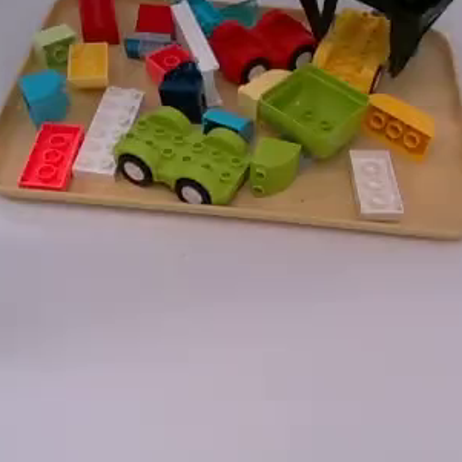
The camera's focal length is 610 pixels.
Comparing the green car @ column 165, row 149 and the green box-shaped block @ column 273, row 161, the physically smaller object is the green box-shaped block.
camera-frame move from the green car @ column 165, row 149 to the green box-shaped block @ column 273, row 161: 8.0 centimeters right, 1.1 centimeters down and 1.0 centimeters back
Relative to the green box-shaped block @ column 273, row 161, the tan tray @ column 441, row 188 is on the right in the image.
